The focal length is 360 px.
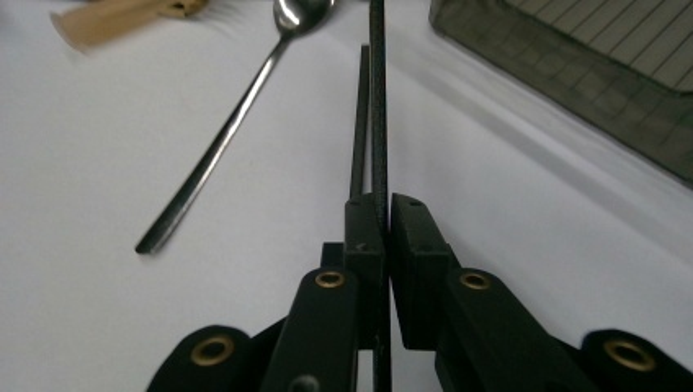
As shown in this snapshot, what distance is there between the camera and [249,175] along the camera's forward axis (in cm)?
16.1

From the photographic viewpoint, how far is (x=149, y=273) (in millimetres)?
145

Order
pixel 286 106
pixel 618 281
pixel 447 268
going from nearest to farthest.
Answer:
pixel 447 268 < pixel 618 281 < pixel 286 106

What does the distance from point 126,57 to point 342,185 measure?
6.17 inches

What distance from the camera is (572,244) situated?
0.13 metres

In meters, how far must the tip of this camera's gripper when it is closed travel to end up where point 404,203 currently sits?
0.02

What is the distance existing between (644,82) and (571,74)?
0.084 ft

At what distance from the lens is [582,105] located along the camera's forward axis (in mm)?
150

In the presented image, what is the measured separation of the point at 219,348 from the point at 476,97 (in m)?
0.15

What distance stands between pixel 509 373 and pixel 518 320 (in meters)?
0.01

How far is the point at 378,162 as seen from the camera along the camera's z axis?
101 millimetres

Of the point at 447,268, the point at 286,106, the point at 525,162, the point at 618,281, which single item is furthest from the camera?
the point at 286,106

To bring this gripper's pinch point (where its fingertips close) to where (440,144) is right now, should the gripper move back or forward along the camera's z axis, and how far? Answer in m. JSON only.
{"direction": "forward", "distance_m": 0.046}

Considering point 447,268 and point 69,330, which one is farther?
point 69,330

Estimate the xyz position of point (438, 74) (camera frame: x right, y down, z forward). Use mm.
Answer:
(46, -61, 177)

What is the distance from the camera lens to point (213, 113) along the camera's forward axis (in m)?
0.18

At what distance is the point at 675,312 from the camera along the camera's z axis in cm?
11.9

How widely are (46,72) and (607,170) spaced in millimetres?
297

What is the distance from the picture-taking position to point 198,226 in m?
0.15

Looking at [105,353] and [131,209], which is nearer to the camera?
[105,353]

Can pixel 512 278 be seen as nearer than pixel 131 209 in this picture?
Yes

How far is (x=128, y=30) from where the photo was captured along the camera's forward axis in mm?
213

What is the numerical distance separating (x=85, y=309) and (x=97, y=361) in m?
0.02

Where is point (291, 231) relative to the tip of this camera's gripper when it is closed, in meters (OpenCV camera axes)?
(-0.031, 0.008, 0.034)

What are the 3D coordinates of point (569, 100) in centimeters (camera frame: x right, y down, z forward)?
(9.7, -4.2, 15.3)

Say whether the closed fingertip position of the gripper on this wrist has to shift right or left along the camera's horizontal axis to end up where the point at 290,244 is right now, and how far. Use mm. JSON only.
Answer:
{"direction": "left", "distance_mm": 32}

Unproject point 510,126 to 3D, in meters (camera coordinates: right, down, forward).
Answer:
(0.074, -0.031, 0.159)
